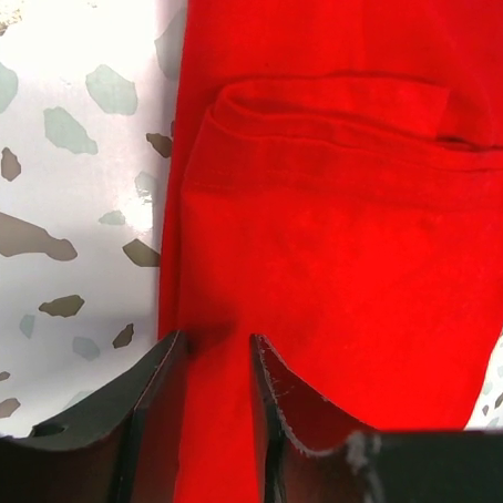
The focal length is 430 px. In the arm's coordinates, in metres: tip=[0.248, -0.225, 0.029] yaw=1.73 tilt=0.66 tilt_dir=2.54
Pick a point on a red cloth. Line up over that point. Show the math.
Red cloth: at (370, 154)
Going straight down, the gripper lands at: (198, 321)
Gap right in the image: about 0.076 m
Gap up in the image: about 0.057 m
Image right, in the arm's axes = (cos(yaw), sin(yaw)) = (cos(1.73), sin(1.73)) = (-0.159, 0.987)
Image up, in the arm's axes = (-sin(yaw), cos(yaw)) = (-0.987, -0.159)
Move = gap right * image right + gap up * image up = 0.076 * (-0.159, 0.987) + 0.057 * (-0.987, -0.159) = (-0.068, 0.066) m
New position = tip + move = (0.248, -0.225) + (-0.068, 0.066) = (0.180, -0.159) m
Length of the move = sqrt((-0.068)^2 + 0.066^2) = 0.095 m
Lined up already (within 0.02 m)? 0.095 >= 0.02, so no
